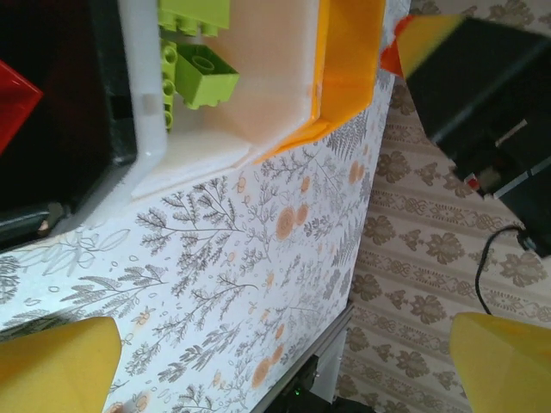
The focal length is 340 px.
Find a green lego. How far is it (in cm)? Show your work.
Position in the image: (205, 79)
Endpoints: (175, 75), (237, 79)
Size in pixels = √((237 − 175)² + (79 − 75)²) = 62 px
Actual size ≈ 3.5 cm
Distance = focal length × actual size ÷ size in pixels = 340 × 3.5 ÷ 62 = 19.2 cm
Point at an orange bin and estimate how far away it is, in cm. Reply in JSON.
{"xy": [350, 23], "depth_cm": 27.4}
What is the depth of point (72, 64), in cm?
9.7
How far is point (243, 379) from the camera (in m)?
0.392
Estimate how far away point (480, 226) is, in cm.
63.8
